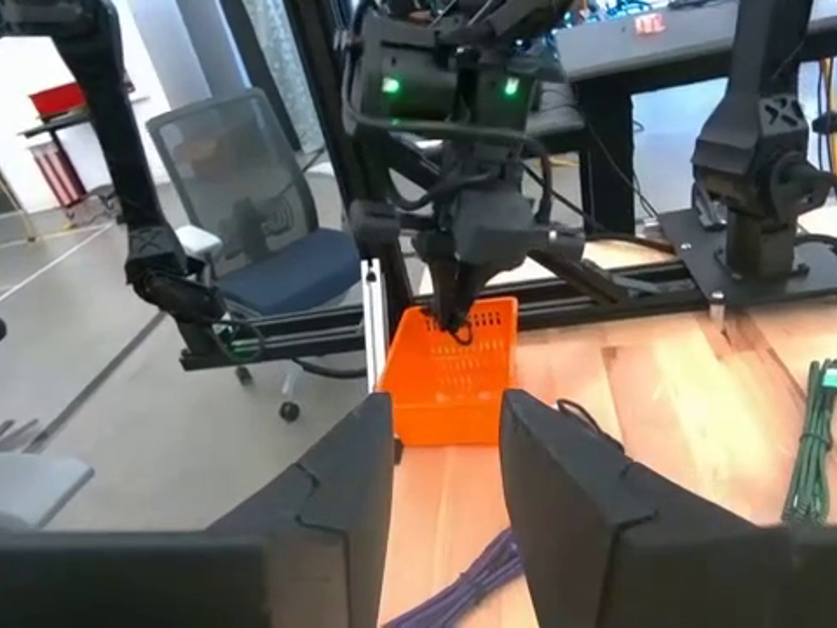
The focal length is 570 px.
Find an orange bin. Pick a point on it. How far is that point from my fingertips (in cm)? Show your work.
Where the fingertips would meet: pixel (451, 414), depth: about 10.9 cm
Orange bin: pixel (450, 377), depth: about 54.2 cm
Ahead = object depth - fingertip depth = 54.2 - 10.9 = 43.3 cm
Right of the fingertips: about 4.2 cm
Down from the fingertips: about 3.9 cm
Straight-line distance = sqrt(ahead^2 + right^2 + down^2) = sqrt(43.3^2 + 4.2^2 + 3.9^2) = 43.7 cm
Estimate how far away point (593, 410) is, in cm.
47.1
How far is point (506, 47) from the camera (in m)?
0.348
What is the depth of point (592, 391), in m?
0.492
